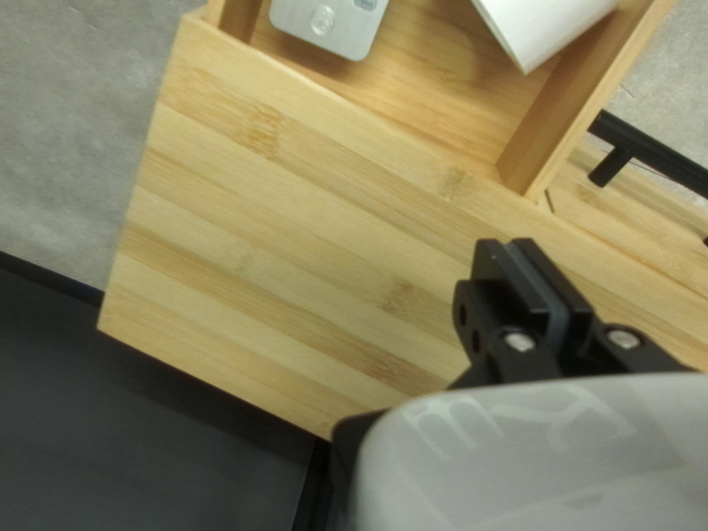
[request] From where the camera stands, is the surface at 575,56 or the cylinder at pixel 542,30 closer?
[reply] cylinder at pixel 542,30
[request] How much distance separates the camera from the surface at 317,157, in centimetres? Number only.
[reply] 22.6
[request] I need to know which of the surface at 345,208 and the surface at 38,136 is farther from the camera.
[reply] surface at 38,136
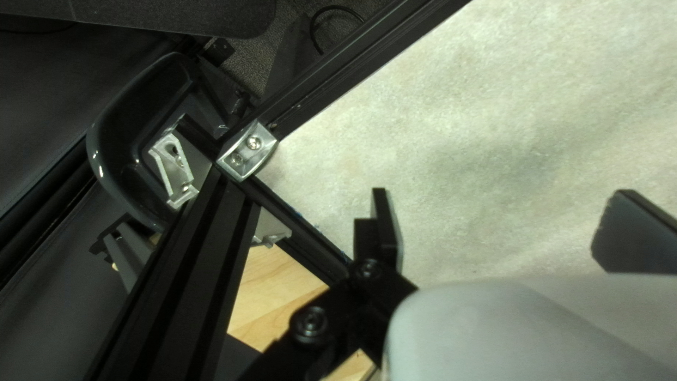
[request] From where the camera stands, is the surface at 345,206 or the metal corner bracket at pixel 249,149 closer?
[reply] metal corner bracket at pixel 249,149
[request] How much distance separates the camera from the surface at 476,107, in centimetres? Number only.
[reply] 21.8
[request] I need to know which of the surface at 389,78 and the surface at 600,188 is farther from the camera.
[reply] surface at 600,188
